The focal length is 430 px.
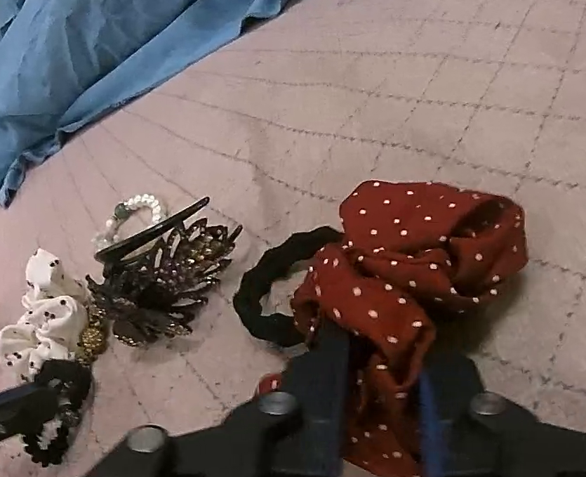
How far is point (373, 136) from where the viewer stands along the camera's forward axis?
0.202m

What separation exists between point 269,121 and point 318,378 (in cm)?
20.6

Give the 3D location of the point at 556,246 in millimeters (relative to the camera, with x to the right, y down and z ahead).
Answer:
(83, 4, 118)

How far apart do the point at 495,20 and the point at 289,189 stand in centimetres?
15.4

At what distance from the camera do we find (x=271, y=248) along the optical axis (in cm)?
17.9

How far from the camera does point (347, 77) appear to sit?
25.0cm

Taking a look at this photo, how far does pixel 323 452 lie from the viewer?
71 mm

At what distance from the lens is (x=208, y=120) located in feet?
1.063

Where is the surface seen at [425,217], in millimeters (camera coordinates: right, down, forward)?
(37, -6, 115)

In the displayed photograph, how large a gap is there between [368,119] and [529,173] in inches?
3.73

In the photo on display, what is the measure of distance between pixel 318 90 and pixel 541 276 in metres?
0.186

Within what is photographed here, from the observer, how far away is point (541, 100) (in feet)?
0.509

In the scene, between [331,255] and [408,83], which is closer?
[331,255]

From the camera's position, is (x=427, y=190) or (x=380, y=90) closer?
(x=427, y=190)

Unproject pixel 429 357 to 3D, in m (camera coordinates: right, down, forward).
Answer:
(0.031, 0.028, 0.094)

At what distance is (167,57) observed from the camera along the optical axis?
480 millimetres

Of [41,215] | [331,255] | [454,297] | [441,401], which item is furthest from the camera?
[41,215]

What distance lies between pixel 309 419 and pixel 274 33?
365mm

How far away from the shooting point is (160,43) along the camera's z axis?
0.482 meters

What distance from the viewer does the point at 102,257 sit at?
21.4 centimetres

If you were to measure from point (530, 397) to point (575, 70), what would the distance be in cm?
14.7

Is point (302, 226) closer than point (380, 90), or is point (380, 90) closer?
point (302, 226)

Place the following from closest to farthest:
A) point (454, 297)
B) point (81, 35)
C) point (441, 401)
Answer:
point (441, 401) < point (454, 297) < point (81, 35)
